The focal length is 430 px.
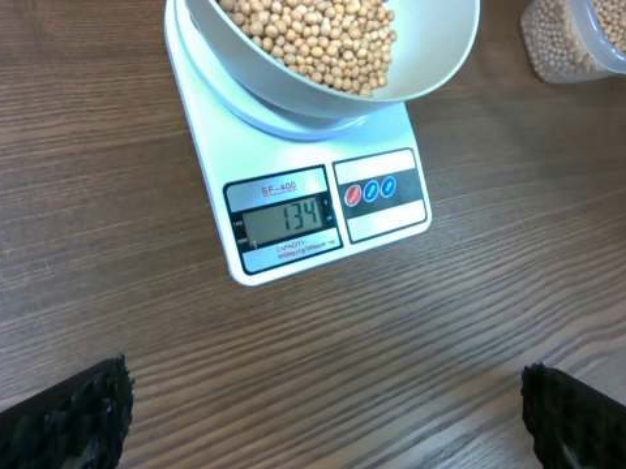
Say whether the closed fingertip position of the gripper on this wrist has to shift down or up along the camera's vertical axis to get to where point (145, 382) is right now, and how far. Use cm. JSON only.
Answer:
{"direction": "down", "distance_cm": 4.7}

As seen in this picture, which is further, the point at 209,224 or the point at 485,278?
the point at 485,278

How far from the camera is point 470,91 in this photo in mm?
361

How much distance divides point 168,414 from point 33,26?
0.229m

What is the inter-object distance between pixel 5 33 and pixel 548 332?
43.5cm

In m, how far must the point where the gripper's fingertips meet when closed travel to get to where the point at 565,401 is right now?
0.048

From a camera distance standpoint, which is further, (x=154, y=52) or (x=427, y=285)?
(x=427, y=285)

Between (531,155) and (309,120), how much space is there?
23.9 cm

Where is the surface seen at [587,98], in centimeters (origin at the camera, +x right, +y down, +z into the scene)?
(28.8, -14.3, 42.5)

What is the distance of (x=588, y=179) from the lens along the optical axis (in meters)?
0.406

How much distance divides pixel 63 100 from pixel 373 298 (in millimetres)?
224

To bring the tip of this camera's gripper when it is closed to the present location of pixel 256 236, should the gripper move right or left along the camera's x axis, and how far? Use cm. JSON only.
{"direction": "left", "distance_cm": 3.8}

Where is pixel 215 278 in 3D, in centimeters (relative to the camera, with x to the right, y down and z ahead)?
(-5.8, 2.6, 25.9)

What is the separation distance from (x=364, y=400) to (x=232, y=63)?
8.72 inches

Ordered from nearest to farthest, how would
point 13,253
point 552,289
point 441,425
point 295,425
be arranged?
1. point 13,253
2. point 295,425
3. point 441,425
4. point 552,289

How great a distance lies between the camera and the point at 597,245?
0.397m

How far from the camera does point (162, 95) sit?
263 millimetres

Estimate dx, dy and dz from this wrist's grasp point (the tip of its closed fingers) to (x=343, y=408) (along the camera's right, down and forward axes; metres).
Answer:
(0.015, 0.080, 0.181)

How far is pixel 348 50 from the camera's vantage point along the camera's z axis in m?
0.252

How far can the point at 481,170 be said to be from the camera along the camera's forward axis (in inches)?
13.90

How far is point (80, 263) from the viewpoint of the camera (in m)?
0.233

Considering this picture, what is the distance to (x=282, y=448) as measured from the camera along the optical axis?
0.846 ft

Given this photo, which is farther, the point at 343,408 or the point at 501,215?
the point at 501,215

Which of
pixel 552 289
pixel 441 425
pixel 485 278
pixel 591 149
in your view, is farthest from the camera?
pixel 591 149

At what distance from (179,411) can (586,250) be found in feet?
1.238

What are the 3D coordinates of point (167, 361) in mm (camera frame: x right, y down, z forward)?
(-81, 71, 242)

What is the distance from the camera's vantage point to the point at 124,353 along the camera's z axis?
0.770 feet
